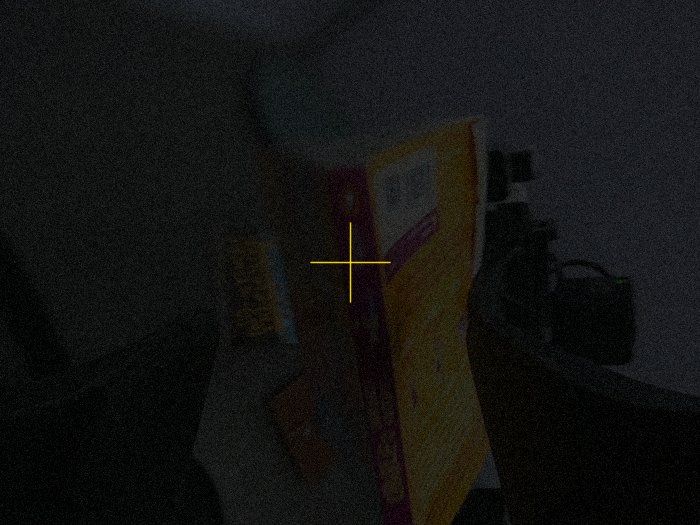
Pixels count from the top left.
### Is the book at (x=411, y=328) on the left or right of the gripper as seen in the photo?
Right.

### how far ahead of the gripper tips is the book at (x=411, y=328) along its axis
About 0.5 centimetres.

